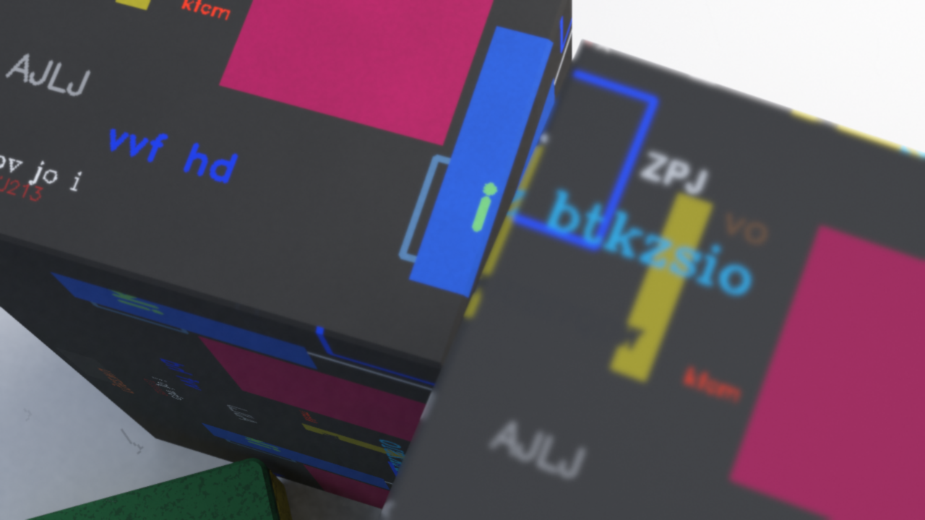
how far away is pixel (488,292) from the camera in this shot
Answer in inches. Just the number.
5.6
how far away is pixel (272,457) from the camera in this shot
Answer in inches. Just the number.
14.4
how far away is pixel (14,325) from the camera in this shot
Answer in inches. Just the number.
16.3
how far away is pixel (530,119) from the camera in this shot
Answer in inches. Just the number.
9.5
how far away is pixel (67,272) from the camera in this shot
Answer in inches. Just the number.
9.6
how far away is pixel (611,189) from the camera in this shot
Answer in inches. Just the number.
5.7
